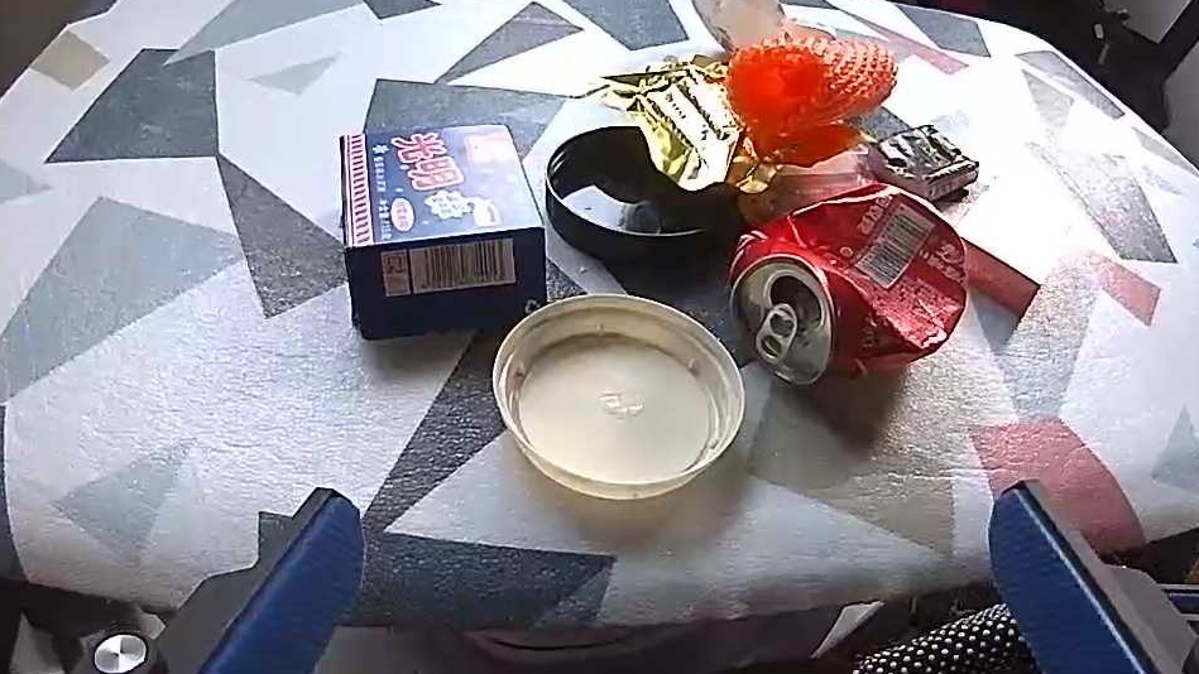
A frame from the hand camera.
Sliding the crushed red can seen at <853, 288> straight sideways out of the frame, which way is the shorter trip, right or left? Answer: right
With x counting up from the image's left edge, would assigning the crushed red can seen at <853, 288>'s x to the white lid seen at <620, 407> by mistake give an x that is too large or too small? Answer: too large
